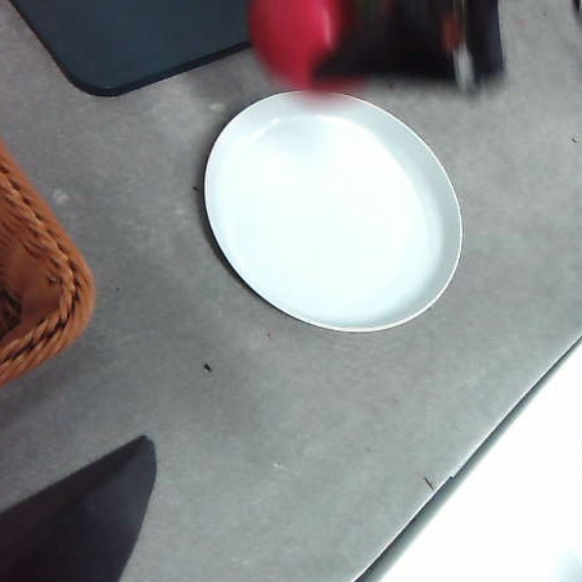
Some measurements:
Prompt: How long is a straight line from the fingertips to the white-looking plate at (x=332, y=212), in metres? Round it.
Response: around 0.32 m

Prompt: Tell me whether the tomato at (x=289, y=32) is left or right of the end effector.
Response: left

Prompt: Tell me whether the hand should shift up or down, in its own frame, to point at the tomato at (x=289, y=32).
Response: up

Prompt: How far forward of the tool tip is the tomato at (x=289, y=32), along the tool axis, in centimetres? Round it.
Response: around 21 cm

